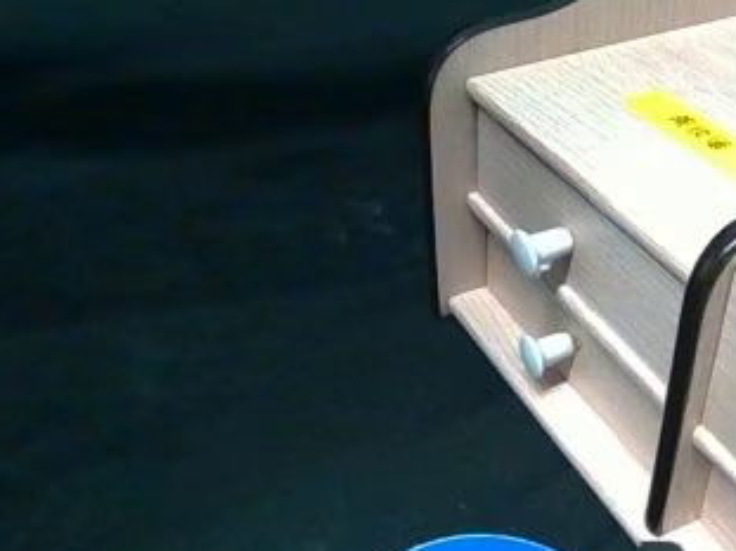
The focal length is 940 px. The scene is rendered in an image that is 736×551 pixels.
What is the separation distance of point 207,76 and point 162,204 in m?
0.116

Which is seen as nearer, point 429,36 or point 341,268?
point 341,268

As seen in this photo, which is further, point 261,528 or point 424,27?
point 424,27

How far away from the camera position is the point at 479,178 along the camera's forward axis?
0.907 ft

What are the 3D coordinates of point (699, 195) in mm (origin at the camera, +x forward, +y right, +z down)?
(210, 76, -19)

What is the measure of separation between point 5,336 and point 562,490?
0.622 ft

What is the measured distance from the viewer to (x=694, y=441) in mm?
205

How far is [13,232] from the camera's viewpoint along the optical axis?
1.214 ft

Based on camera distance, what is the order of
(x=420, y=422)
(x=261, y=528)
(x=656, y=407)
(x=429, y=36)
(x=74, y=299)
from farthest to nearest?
(x=429, y=36) > (x=74, y=299) > (x=420, y=422) > (x=261, y=528) > (x=656, y=407)

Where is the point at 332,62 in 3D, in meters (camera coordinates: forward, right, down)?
(0.473, -0.017, -0.107)

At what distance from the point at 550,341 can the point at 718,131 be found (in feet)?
0.236

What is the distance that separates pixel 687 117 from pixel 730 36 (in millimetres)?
55

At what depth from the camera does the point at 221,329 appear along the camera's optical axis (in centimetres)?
31.3

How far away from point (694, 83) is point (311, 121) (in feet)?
0.681

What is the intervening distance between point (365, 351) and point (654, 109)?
0.117m

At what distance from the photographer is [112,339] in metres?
0.314

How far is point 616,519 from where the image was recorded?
238mm

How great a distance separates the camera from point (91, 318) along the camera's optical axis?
0.323 metres

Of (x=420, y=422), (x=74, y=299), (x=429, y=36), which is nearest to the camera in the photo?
(x=420, y=422)

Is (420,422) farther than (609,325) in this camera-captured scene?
Yes

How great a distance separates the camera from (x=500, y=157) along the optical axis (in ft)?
0.852

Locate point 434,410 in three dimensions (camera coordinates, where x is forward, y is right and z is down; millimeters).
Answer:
(277, 20, 40)

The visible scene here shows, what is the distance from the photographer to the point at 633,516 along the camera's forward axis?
23.4cm
